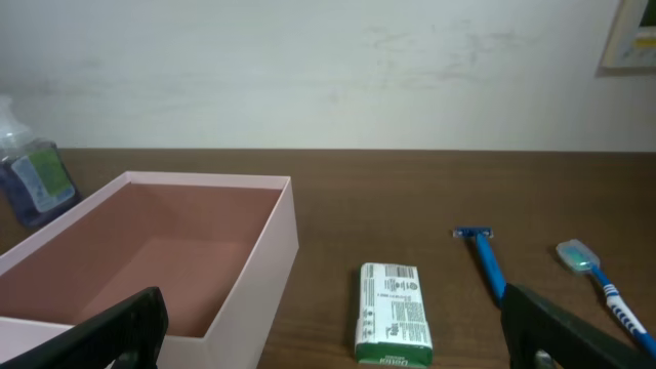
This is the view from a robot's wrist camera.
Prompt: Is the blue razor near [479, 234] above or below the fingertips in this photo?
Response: above

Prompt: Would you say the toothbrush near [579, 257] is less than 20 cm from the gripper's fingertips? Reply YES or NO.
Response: NO

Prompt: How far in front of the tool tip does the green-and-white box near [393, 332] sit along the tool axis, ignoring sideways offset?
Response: 0.108 m

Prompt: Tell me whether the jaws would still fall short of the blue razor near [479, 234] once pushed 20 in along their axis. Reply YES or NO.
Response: NO

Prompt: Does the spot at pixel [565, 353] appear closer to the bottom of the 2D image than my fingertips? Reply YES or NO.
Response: YES

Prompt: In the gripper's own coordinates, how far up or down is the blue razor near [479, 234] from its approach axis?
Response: 0.137 m down

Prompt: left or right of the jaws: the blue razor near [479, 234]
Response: right

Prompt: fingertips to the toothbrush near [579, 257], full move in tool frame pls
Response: 0.253 m to the right, 0.134 m down, 0.199 m forward

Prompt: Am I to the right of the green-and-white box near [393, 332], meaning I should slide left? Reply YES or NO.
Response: NO

